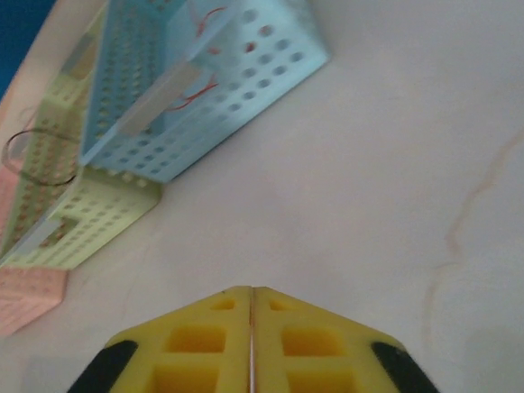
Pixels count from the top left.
Move the jaws to point at the blue basket located at column 208, row 41: how far each way (meters)? left 0.025 m and up 0.051 m
Is the pink basket located at column 4, row 298 left or right of the robot hand? left
Along the approach axis only, how far from the fingertips to the blue basket located at column 208, row 41 (meters)? 0.146 m
